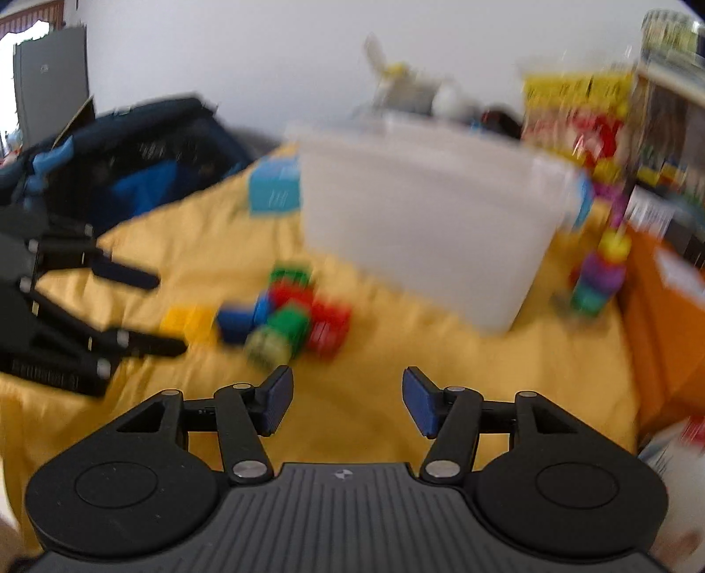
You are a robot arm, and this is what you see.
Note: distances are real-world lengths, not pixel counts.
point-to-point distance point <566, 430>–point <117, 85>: 206 centimeters
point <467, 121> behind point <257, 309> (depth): 34 centimeters
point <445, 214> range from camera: 24 centimeters
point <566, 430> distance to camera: 6 centimeters
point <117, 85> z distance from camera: 116 centimeters
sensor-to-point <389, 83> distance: 57 centimeters
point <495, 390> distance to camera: 22 centimeters
